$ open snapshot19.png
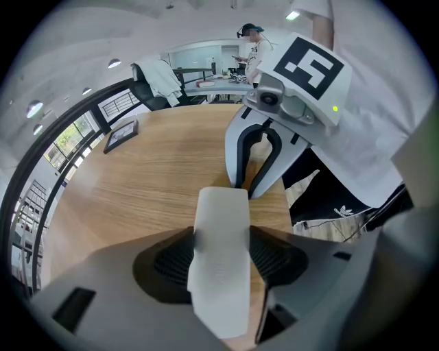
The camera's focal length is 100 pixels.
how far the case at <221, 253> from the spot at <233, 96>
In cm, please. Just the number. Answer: 363.0
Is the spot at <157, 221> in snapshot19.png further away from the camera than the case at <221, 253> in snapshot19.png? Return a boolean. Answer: True
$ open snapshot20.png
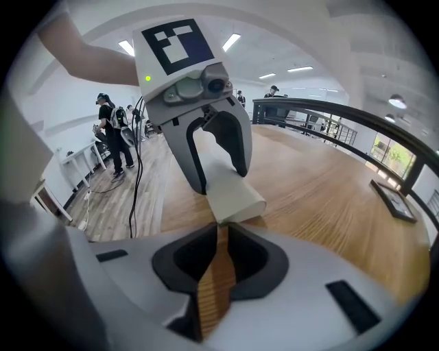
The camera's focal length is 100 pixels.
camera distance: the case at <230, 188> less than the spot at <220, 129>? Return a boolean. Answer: True
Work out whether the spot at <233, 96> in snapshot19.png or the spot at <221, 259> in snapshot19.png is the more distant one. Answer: spot at <233, 96> in snapshot19.png
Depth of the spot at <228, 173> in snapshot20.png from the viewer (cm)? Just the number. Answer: 15.0
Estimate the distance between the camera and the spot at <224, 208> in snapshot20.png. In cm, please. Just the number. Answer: 10.9
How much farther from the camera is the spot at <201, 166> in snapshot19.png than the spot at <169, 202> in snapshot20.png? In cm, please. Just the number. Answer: 5.2
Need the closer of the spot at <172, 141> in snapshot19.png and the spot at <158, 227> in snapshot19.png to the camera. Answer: spot at <158, 227> in snapshot19.png
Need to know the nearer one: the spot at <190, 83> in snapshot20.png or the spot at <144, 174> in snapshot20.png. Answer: spot at <190, 83> in snapshot20.png
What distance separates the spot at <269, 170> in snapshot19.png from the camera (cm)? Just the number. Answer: 12.0
